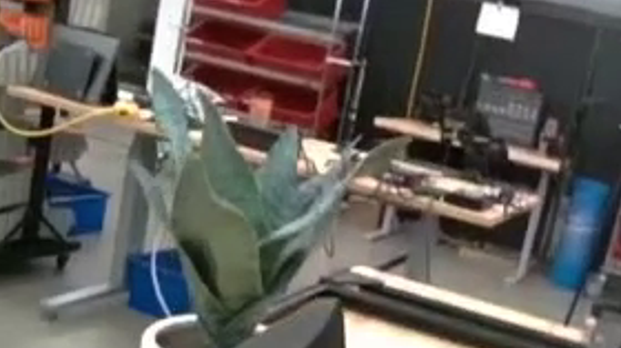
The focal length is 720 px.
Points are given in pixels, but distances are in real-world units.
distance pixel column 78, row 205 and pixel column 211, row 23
I get 209 centimetres.
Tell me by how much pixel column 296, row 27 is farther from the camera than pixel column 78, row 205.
Roughly 149 centimetres farther from the camera.
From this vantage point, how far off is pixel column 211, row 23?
About 520 centimetres from the camera.
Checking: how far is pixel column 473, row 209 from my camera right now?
203 centimetres.
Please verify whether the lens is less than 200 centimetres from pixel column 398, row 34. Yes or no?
No
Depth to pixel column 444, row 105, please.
About 445 centimetres.
